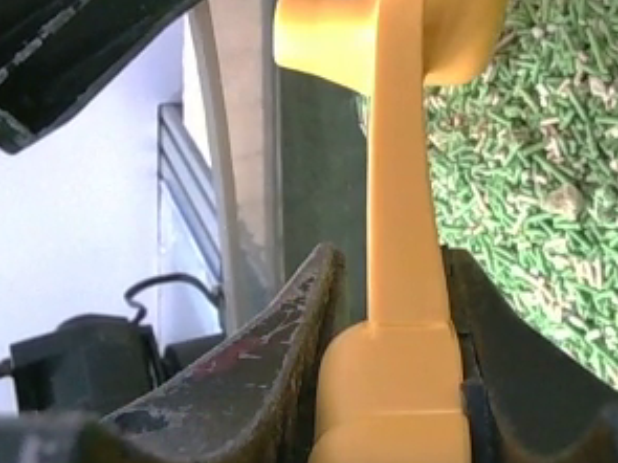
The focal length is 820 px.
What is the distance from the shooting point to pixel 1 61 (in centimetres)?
23.7

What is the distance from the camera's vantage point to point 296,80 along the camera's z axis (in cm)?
29.9

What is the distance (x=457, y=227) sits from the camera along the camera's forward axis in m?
0.229

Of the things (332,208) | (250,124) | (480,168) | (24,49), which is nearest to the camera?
(480,168)

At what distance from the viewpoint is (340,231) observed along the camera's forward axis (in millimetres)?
325

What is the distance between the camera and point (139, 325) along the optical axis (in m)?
0.518

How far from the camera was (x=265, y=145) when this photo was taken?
0.301m

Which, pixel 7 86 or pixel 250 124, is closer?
pixel 7 86

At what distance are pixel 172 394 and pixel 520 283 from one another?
142 mm

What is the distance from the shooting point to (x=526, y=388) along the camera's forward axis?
8.4cm

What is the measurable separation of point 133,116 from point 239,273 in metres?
0.484

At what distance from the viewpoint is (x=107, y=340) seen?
0.491 metres

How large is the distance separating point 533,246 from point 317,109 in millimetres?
129

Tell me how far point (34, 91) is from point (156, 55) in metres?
0.519

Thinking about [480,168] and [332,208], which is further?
[332,208]

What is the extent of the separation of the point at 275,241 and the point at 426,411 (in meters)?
0.235

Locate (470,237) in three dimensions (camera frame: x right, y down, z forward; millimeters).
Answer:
(45, 2, 226)

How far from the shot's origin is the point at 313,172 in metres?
0.314

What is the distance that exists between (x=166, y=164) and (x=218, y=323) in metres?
0.216

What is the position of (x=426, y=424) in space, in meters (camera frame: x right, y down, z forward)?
(0.012, 0.019, 0.083)

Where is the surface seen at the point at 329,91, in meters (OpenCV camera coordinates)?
(0.008, -0.053, 0.305)

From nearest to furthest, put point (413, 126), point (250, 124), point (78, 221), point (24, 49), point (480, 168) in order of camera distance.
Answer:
point (413, 126)
point (480, 168)
point (24, 49)
point (250, 124)
point (78, 221)

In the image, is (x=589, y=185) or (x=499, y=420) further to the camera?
(x=589, y=185)
